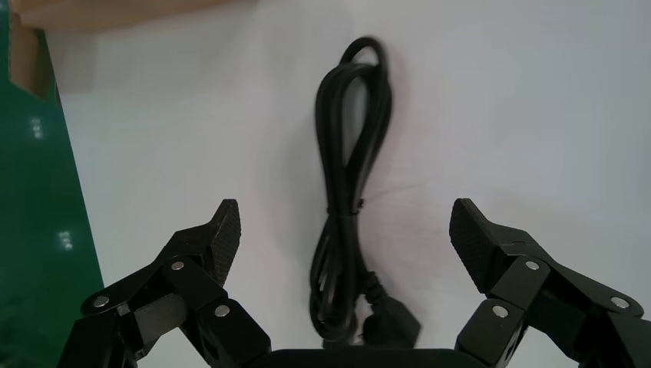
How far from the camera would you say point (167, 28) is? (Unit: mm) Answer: 256
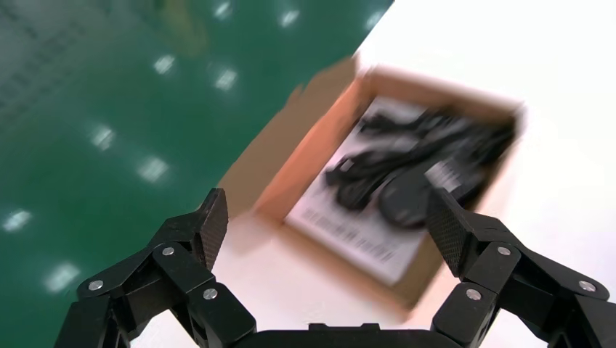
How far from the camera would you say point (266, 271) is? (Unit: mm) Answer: 358
